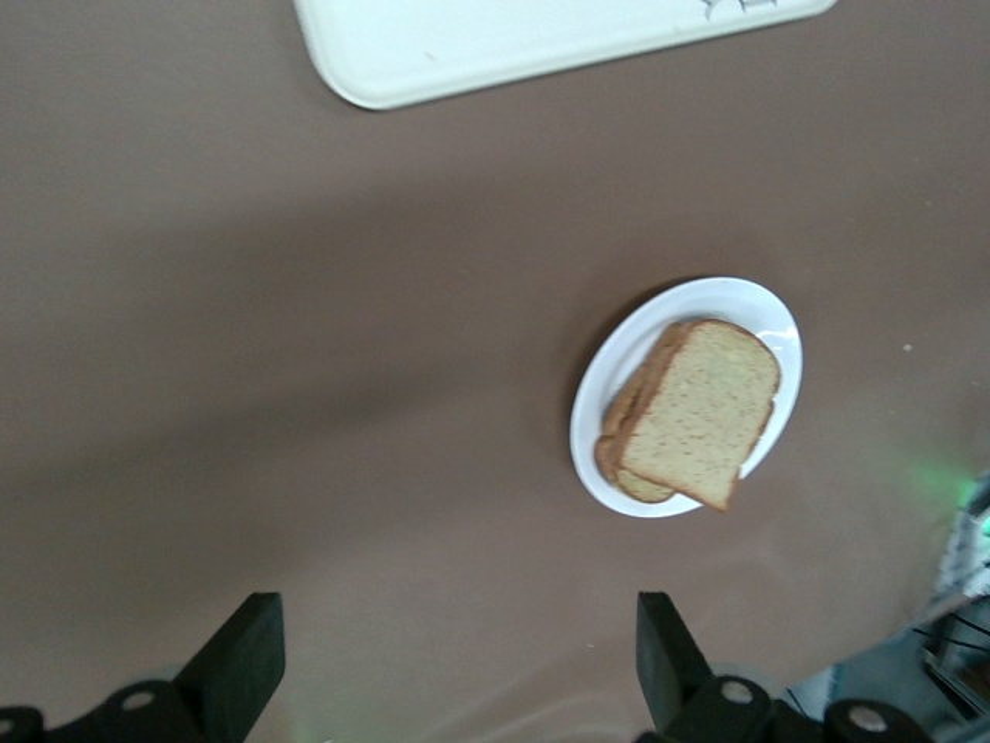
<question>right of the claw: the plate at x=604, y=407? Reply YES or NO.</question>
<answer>YES</answer>
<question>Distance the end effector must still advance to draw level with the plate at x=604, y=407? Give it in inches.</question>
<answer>Approximately 12.8 in</answer>
